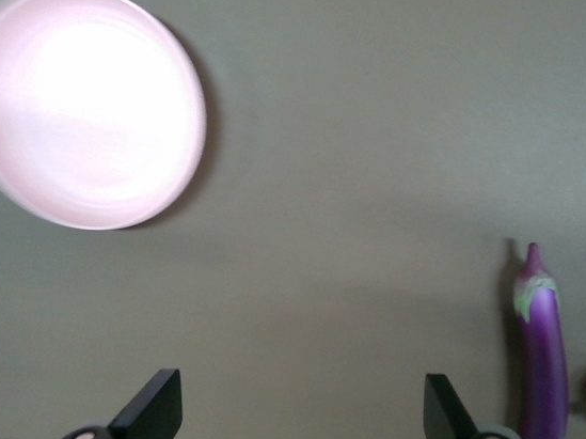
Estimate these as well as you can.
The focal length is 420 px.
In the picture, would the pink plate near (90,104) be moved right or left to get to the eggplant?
Right

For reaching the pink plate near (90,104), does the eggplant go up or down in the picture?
Up

